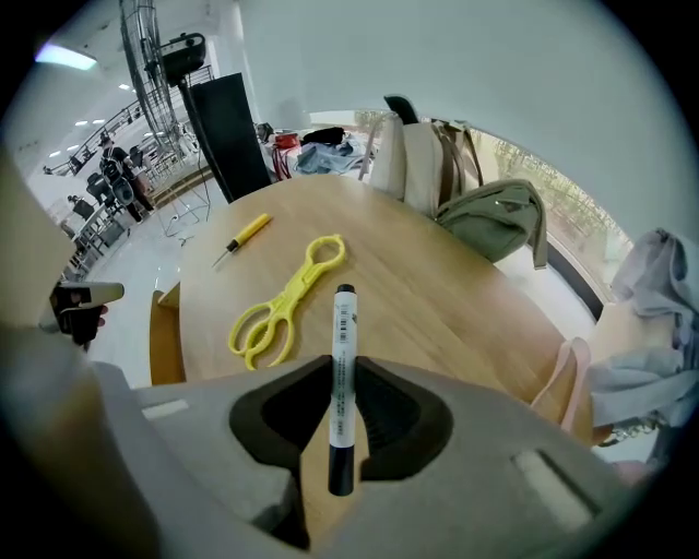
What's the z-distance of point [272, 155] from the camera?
About 1165 millimeters.
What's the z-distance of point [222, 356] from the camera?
About 174 millimeters.
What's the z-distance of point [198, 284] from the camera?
About 249 millimeters.
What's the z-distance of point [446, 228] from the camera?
About 292 millimeters.
